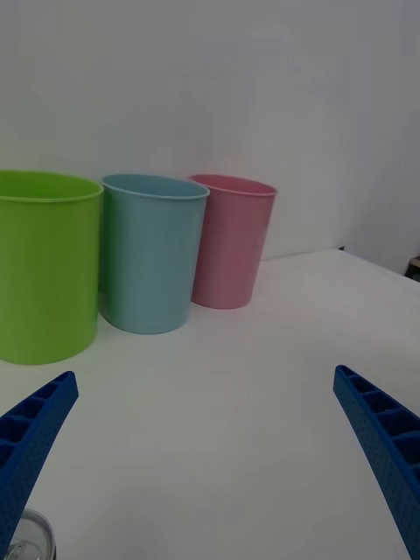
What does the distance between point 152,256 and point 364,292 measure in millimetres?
571

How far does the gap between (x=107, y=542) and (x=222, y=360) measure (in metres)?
0.276

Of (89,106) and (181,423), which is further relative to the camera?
(89,106)

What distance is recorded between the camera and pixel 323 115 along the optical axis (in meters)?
0.805

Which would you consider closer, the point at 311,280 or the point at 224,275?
the point at 224,275

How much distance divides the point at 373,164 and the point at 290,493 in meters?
0.966

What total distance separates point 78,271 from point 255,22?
548 mm

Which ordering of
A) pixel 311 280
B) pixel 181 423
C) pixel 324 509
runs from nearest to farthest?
pixel 324 509, pixel 181 423, pixel 311 280

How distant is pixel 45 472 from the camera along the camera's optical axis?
0.321 m

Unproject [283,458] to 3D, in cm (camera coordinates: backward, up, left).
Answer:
(-36.6, -19.0, -8.1)

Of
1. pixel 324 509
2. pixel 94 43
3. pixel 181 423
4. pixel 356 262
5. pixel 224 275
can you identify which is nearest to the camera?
pixel 324 509

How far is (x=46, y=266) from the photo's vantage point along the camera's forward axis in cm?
39.8

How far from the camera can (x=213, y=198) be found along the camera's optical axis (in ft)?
1.850

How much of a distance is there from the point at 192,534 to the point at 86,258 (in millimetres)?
317

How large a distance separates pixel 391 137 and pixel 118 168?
33.17 inches

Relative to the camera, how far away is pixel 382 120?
941 millimetres

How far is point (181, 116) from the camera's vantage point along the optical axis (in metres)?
0.605

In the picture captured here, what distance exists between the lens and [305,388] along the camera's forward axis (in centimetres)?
47.5

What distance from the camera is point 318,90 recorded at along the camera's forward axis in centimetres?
76.4

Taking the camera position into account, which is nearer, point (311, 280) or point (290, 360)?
point (290, 360)

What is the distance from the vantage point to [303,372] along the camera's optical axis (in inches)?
20.00

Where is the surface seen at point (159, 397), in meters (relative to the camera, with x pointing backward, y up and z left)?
(-0.427, -0.144, 0.061)

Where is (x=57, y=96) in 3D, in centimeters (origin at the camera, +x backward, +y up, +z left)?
(-48.1, 26.2, 21.4)
